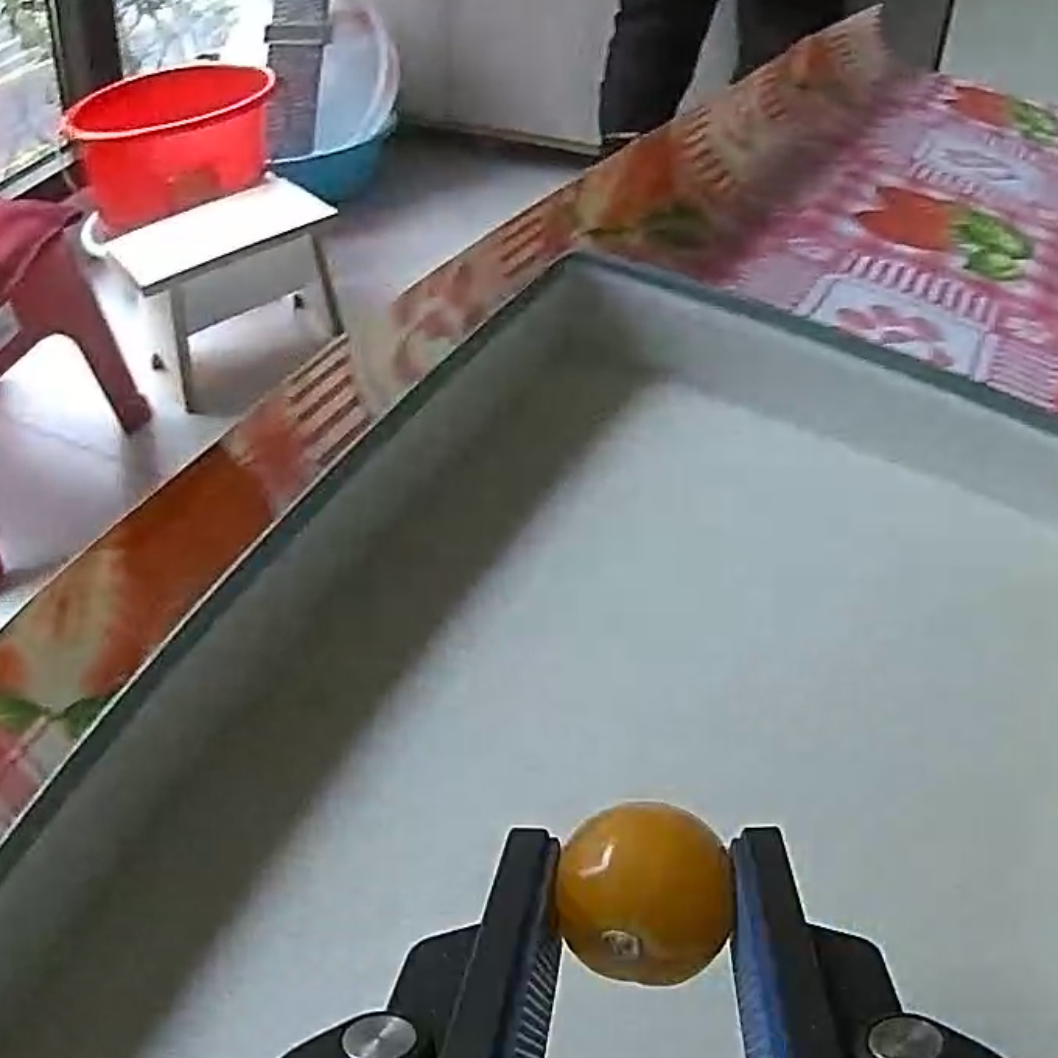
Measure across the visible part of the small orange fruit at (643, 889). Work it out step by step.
True size ~ 2.3 cm
Edge pixels: (643, 802), (643, 982)
Size in pixels = 982 - 802 = 180 px
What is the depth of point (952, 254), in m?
0.40
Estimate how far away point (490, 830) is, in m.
0.19
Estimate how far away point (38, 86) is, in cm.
130.3
